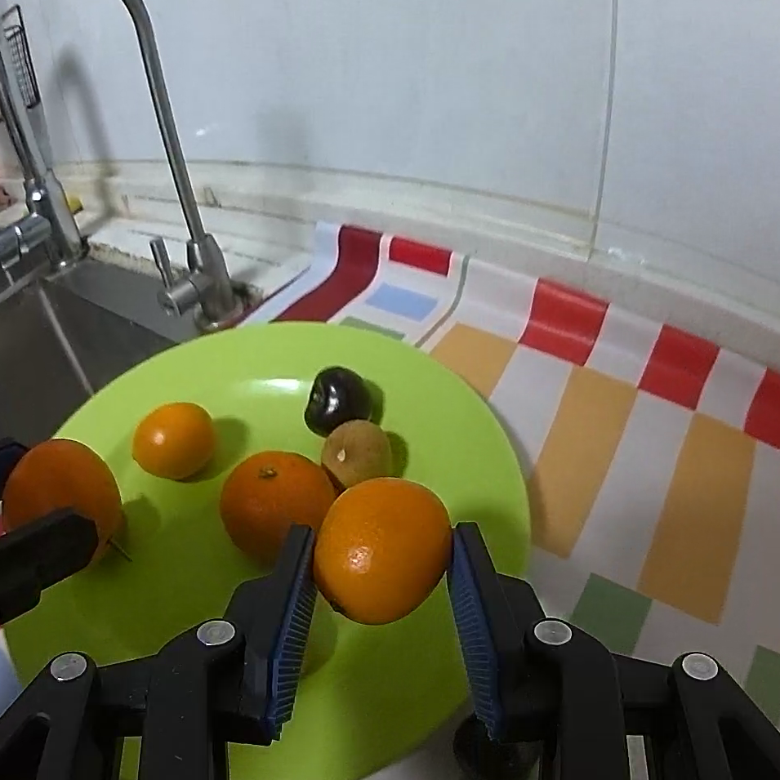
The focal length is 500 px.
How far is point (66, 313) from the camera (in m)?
0.381
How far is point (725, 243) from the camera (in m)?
0.204
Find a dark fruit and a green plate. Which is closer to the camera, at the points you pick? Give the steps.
Dark fruit: at (340, 395), depth ≈ 20.5 cm
Green plate: at (390, 683), depth ≈ 13.6 cm
Depths: 13.6 < 20.5
Closer: green plate
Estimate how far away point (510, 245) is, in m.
0.267
